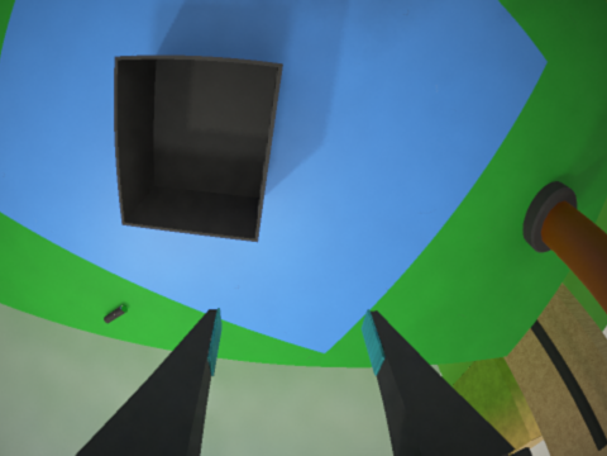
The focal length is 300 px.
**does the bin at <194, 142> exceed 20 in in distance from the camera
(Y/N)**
N

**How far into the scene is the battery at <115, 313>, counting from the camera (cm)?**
31 cm.

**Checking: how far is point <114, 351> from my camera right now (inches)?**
Looks like 21 in.

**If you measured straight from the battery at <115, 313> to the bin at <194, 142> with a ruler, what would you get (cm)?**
approx 24 cm

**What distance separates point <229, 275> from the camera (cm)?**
Looks like 30 cm.

